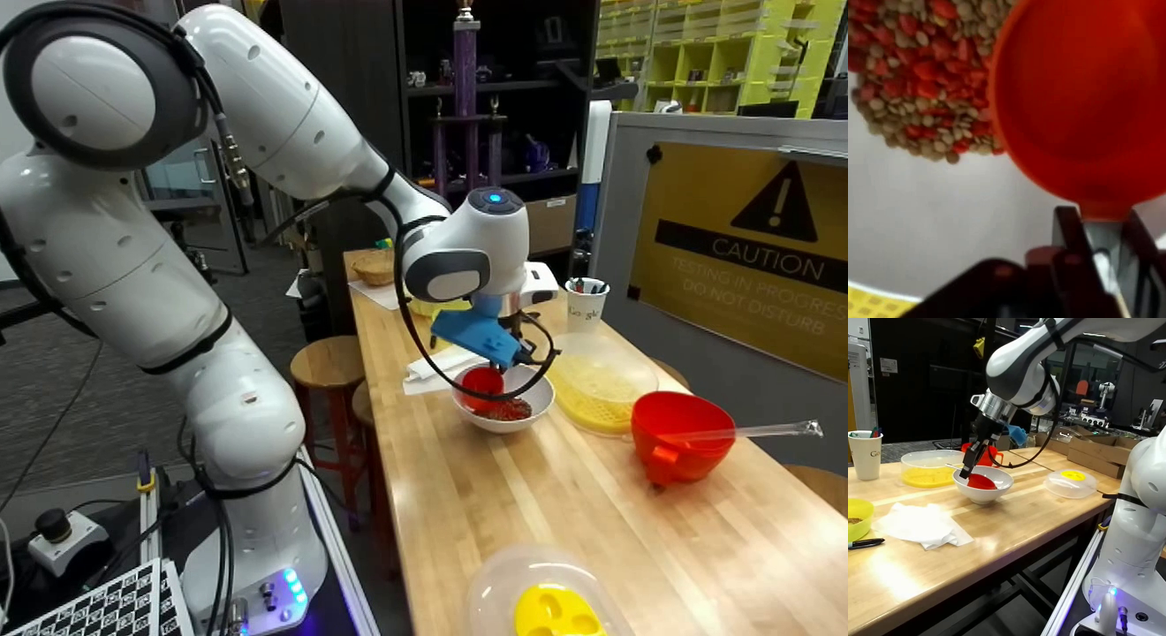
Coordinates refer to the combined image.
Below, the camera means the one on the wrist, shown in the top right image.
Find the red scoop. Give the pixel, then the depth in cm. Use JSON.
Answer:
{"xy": [1118, 78], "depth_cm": 18.6}

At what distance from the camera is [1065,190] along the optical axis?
0.580ft

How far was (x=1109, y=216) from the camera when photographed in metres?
0.161

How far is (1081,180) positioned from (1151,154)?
0.092 ft

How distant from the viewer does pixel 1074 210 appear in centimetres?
16.1

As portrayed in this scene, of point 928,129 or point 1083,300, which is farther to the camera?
point 928,129

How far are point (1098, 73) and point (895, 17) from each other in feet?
0.247

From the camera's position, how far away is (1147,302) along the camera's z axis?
129 mm

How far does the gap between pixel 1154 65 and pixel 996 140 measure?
7.1 cm

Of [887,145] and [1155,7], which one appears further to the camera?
[887,145]

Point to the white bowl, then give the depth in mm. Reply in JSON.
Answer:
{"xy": [866, 210], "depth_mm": 179}

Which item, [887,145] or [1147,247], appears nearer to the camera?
[1147,247]

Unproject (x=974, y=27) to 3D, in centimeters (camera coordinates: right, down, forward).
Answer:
(-1.1, -4.6, 17.5)

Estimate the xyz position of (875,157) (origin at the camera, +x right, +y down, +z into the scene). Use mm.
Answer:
(-51, 0, 189)

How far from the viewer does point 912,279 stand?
18.6cm

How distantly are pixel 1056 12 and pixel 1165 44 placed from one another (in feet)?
0.134

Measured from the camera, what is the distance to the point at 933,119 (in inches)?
7.50

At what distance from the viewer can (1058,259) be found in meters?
0.127

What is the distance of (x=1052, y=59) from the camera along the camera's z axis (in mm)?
180
